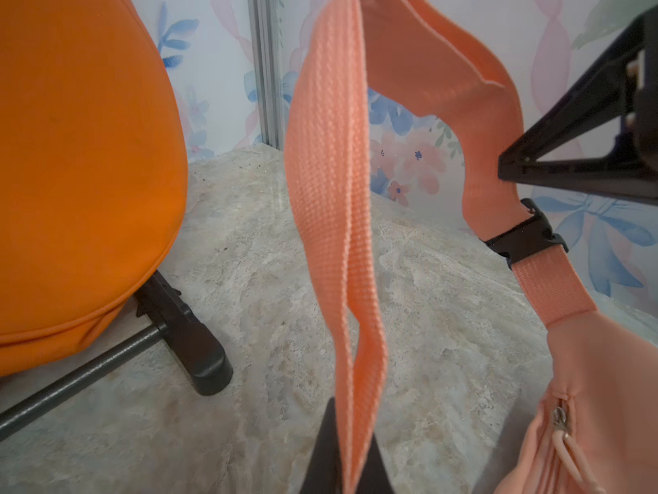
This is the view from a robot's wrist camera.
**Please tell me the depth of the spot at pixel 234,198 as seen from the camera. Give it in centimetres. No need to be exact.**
It's 42 centimetres away.

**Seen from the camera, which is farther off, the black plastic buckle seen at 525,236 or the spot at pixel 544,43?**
My answer is the spot at pixel 544,43.

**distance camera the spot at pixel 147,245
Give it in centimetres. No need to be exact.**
Its depth is about 21 centimetres.

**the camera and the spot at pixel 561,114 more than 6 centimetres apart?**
Yes.

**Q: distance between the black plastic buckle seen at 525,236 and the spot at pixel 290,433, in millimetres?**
~210 millimetres

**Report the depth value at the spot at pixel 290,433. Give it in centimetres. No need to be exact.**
19 centimetres, roughly.

